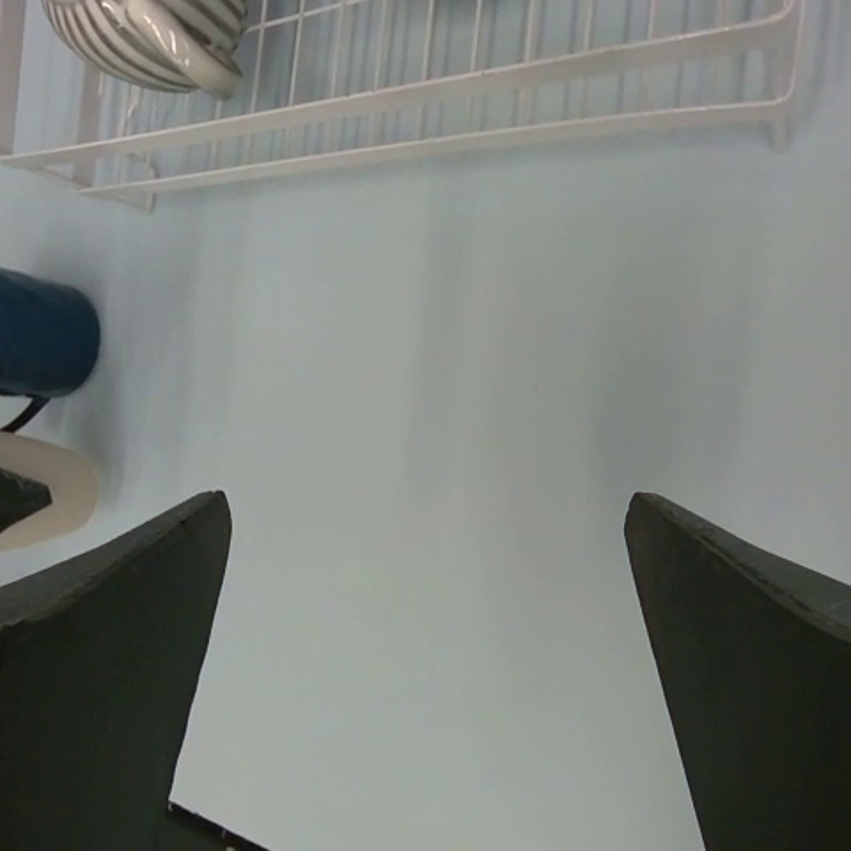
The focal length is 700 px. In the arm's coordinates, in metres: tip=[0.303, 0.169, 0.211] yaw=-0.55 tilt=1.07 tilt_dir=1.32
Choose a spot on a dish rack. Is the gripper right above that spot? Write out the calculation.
Dish rack: at (568, 62)
Spot straight below the gripper: (630, 502)
Offset right in the picture ≈ 0.009 m (measured in the arm's xy plane; from this camera angle, the point appears left of the landing spot)
Offset up in the picture ≈ 0.151 m
Picture right, in the arm's axes = (cos(yaw), sin(yaw)) = (cos(-0.55), sin(-0.55)) = (0.853, -0.523)
Picture up, in the arm's axes = (-sin(yaw), cos(yaw)) = (0.523, 0.853)
Move = offset right × picture right + offset up × picture up = 0.009 × (0.853, -0.523) + 0.151 × (0.523, 0.853) = (0.087, 0.124) m
Goal = tip + move = (0.303, 0.169) + (0.087, 0.124) = (0.390, 0.293) m
Length of the move = √(0.087² + 0.124²) = 0.151 m
Lined up (within 0.02 m)? 0.151 ≥ 0.02, so no
